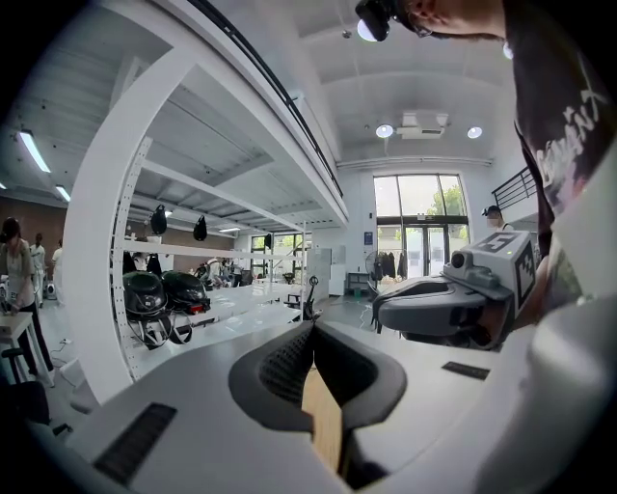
1. Estimate, in the real 3D scene, the distance from the surface at (397,164) to the surface at (303,200). Report lengths in m. Format: JSON
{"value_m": 3.78}
2. What's the depth of the surface at (239,167) in this frame (m)? Format: JSON
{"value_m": 1.96}
3. Guess how far the surface at (301,208) is from the lens. Report lengths in m. Format: JSON
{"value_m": 3.57}
